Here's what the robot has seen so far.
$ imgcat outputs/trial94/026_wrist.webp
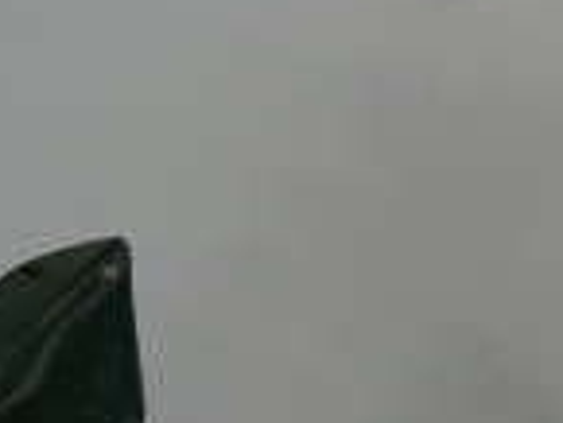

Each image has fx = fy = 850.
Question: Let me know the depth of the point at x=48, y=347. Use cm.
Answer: 7.9

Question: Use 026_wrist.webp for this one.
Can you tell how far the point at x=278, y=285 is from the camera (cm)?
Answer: 15.8

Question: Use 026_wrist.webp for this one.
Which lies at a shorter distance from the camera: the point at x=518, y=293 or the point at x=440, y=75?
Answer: point at x=518, y=293

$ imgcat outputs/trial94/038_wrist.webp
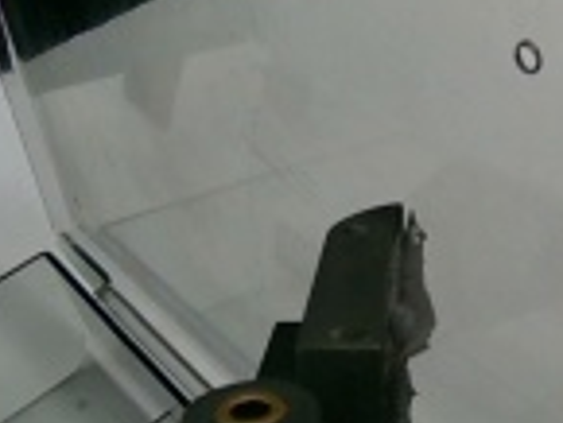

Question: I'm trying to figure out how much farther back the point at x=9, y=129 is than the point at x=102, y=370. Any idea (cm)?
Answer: 13.5

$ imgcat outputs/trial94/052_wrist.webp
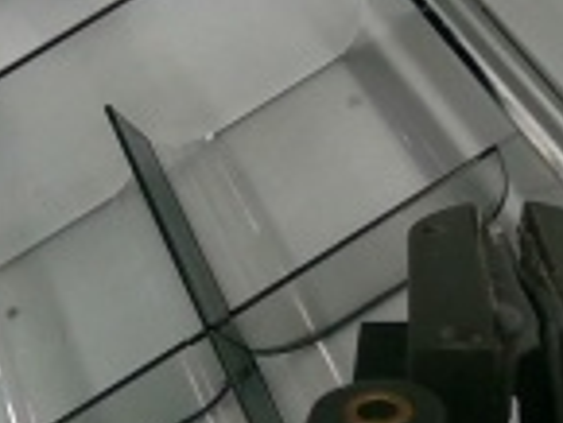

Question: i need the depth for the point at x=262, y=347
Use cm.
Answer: 16.0

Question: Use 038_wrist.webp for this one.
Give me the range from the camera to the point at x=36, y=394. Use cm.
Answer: 26.8

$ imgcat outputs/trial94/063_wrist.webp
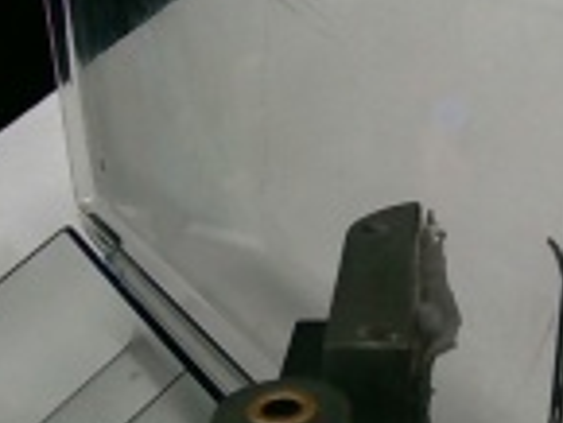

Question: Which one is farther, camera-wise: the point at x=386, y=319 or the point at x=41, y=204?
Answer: point at x=41, y=204

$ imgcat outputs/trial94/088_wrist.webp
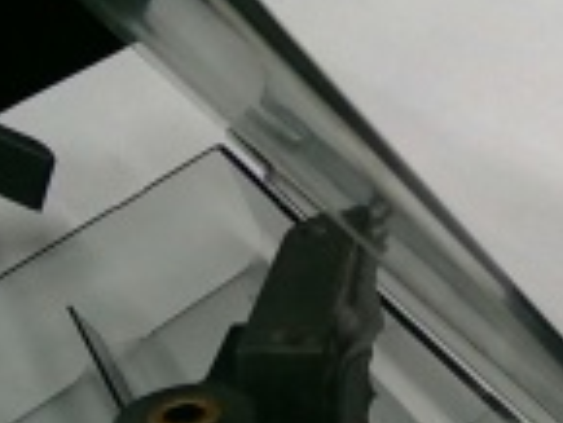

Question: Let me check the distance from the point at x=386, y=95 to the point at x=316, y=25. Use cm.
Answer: 8.2

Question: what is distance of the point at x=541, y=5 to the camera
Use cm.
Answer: 33.3

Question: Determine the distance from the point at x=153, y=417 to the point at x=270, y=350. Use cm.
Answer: 1.1

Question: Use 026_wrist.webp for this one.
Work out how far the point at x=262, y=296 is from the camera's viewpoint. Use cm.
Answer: 15.7

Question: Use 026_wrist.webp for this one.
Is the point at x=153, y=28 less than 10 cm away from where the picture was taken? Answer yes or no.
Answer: no

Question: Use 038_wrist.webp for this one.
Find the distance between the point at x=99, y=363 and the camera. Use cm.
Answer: 27.2

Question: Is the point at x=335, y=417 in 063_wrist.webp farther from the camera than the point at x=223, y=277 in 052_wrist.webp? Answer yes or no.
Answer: no

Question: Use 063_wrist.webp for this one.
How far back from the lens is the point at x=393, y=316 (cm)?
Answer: 8.0

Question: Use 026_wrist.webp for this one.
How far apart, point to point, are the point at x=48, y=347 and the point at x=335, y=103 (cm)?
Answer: 11.4

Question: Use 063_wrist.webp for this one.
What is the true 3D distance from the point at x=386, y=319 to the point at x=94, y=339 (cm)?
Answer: 19.3

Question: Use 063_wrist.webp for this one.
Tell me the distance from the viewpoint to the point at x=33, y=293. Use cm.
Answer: 24.4

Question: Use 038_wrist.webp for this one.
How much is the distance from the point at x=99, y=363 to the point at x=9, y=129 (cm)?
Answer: 16.9

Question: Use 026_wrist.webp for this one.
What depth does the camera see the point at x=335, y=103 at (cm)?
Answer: 18.2

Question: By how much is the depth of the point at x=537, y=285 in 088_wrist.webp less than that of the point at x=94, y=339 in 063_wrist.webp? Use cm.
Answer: 3.8

